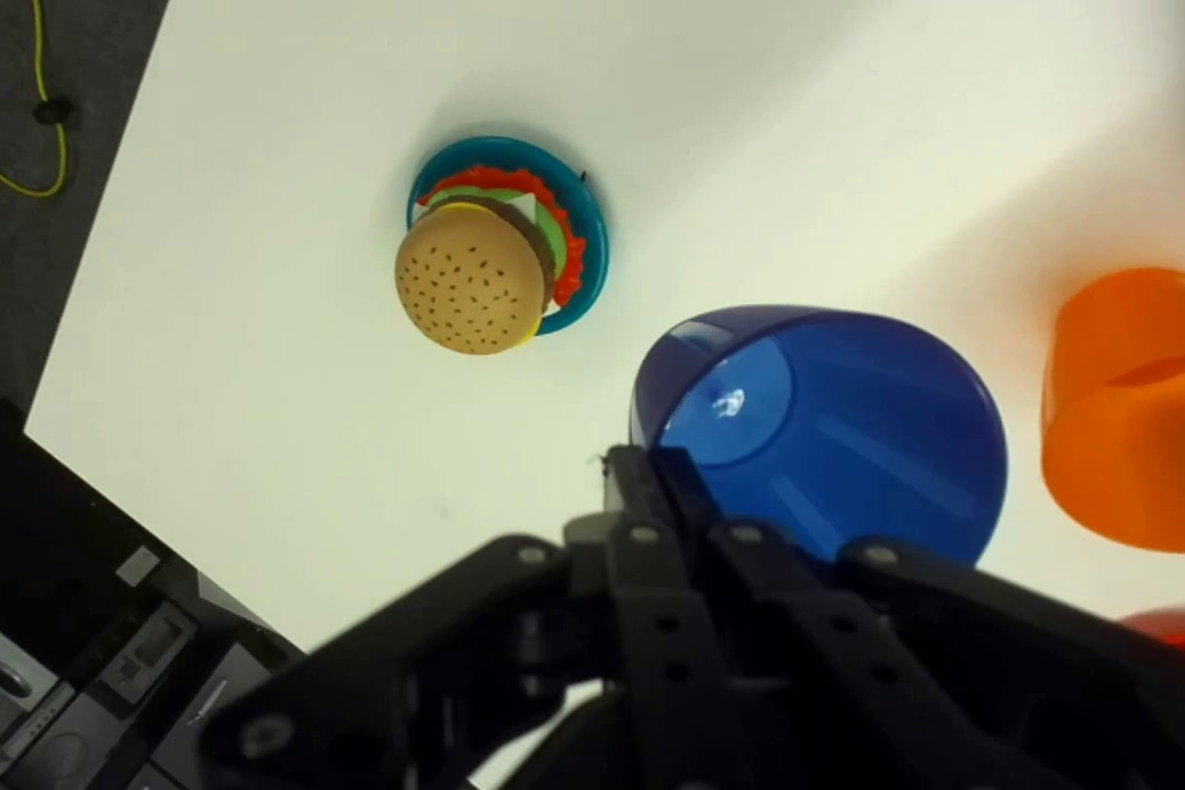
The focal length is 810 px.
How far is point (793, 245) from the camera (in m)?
0.333
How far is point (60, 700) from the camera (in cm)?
207.3
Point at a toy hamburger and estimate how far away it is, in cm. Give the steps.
Location: (499, 259)
Opposite edges: (480, 353), (528, 145)
Apparent span = sqrt((528 - 480)^2 + (353 - 145)^2) = 213 px
True span: about 9.0 cm
Depth = focal length * true span / apparent span = 810 * 9.0 / 213 = 34.2 cm
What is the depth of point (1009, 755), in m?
0.075
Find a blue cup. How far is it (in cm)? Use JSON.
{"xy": [826, 409], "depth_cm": 20.4}
